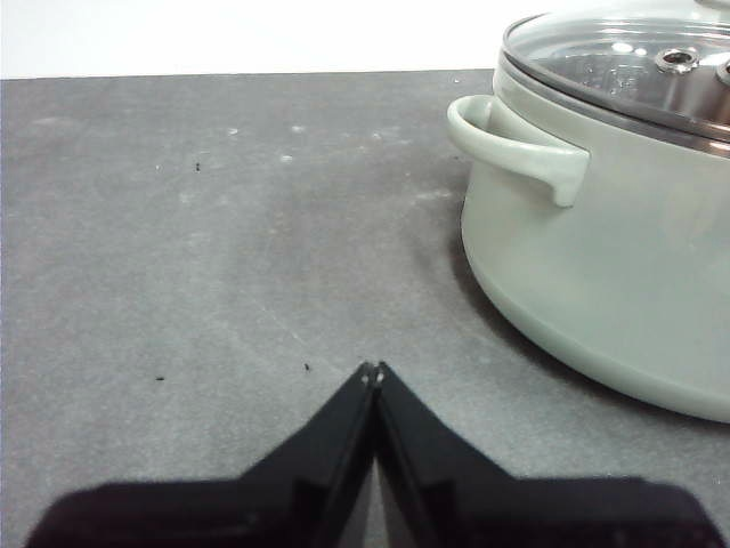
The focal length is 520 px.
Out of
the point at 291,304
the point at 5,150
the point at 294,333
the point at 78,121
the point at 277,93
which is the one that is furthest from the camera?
the point at 277,93

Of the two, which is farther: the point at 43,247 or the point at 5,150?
the point at 5,150

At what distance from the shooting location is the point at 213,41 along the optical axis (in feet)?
2.182

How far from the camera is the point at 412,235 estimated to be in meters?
0.375

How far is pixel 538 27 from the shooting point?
0.992ft

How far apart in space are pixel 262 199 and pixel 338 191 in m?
0.062

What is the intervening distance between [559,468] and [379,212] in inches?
9.10

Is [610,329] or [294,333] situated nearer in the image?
[610,329]

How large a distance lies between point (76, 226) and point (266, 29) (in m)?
0.413

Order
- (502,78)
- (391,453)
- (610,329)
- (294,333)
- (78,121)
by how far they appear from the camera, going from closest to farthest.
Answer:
(391,453), (610,329), (502,78), (294,333), (78,121)

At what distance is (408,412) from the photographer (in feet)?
0.333

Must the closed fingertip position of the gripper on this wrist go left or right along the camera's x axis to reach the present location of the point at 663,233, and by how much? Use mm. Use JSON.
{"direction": "right", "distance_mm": 107}

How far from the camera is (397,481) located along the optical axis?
0.303ft

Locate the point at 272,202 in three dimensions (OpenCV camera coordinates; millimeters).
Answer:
(-80, -57, 408)

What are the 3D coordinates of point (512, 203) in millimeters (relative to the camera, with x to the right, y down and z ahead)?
(66, -34, 247)

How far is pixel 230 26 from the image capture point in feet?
2.159

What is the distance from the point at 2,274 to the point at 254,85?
41.0 cm

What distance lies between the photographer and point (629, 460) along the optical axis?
231mm

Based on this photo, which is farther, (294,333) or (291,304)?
(291,304)

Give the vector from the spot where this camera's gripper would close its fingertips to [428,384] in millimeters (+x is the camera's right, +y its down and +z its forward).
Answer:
(27, 26, 139)

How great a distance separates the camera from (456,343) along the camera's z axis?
28.7 cm

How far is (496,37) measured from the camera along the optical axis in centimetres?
71.4

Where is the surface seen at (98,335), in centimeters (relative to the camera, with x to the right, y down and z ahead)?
(-14.9, 3.3, 28.2)

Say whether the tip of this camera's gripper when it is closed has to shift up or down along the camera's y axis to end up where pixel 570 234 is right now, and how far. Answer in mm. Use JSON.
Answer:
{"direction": "up", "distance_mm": 47}

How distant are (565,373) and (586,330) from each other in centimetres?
4.9

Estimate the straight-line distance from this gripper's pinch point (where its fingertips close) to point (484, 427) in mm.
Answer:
136

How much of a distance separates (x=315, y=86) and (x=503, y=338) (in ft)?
1.551
